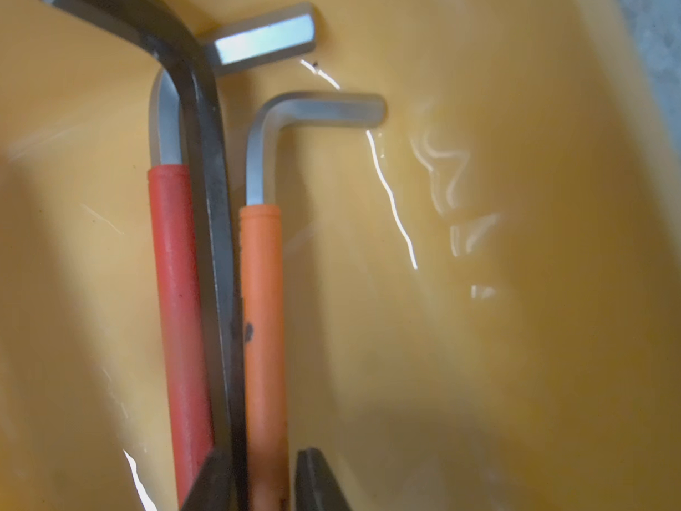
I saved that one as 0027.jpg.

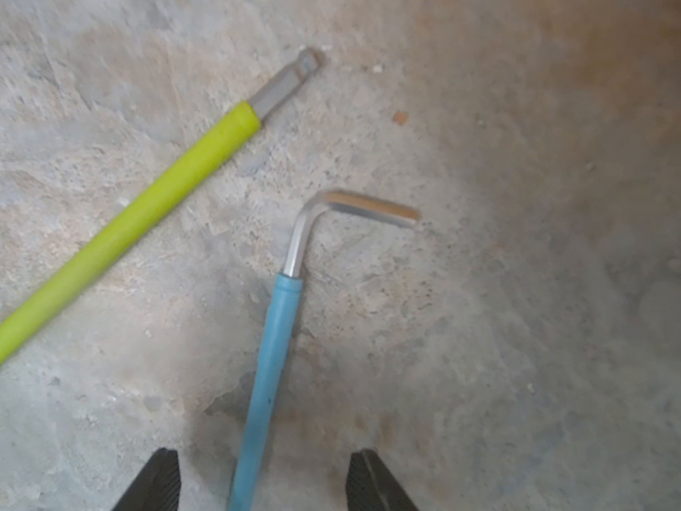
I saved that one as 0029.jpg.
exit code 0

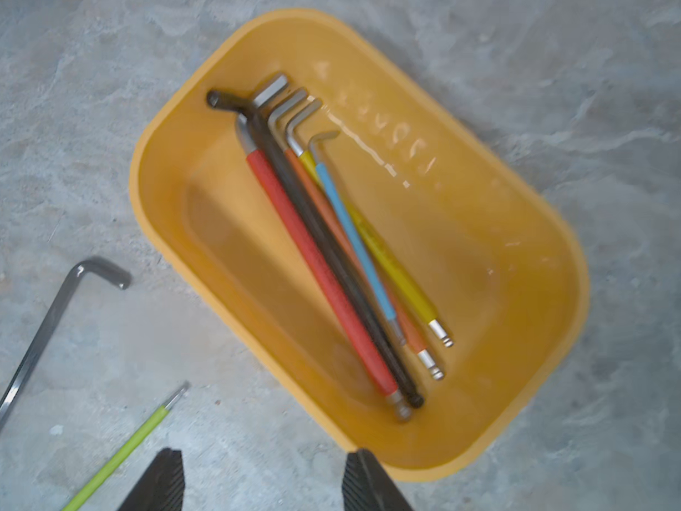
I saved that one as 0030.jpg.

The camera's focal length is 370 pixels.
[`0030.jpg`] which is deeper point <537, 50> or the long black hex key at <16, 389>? point <537, 50>
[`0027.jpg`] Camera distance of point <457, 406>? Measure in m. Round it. approximately 0.13 meters
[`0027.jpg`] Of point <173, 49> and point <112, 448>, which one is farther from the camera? point <112, 448>
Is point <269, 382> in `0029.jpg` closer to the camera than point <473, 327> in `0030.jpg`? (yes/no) yes
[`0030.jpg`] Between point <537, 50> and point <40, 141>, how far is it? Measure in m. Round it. approximately 0.39 meters
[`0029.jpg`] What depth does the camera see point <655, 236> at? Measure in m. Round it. approximately 0.11 meters
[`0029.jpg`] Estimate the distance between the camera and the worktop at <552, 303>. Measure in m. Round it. approximately 0.11 meters
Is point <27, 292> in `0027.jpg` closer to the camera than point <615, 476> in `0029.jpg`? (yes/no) yes
